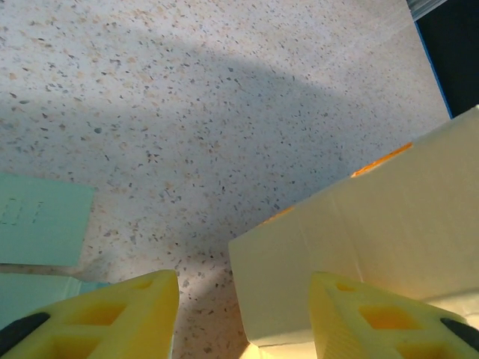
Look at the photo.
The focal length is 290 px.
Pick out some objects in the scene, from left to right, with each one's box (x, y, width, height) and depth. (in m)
1. light green box: [0, 174, 94, 92]; 0.122 m
2. light green box: [0, 274, 108, 55]; 0.111 m
3. cardboard box: [229, 106, 250, 247]; 0.101 m

